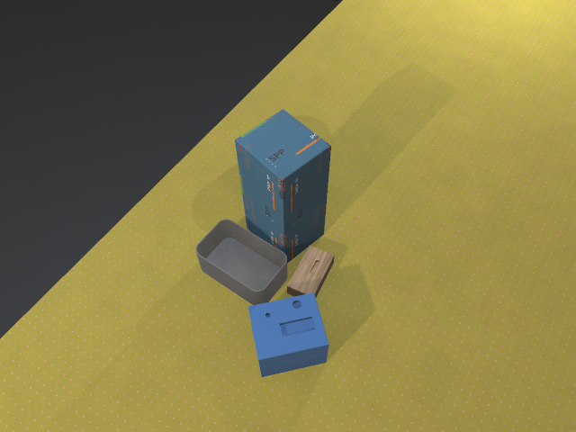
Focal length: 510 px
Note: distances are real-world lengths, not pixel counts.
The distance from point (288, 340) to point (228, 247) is 197 mm.
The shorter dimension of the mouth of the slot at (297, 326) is 17 mm.
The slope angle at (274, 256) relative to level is 90°.
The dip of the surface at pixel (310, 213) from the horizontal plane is 90°.
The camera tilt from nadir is 35°.
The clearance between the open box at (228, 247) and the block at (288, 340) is 24 mm.
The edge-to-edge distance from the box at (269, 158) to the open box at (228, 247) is 6 mm.
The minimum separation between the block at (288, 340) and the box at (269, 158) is 80 mm.
